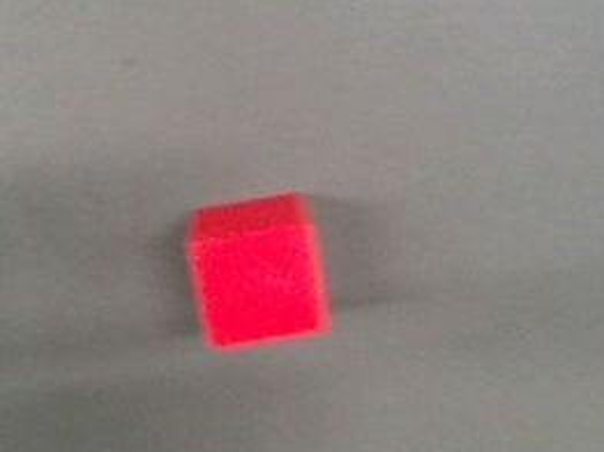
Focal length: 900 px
sensor-to-red cube distance:
10.1 inches.
width across the red cube:
1.5 inches.
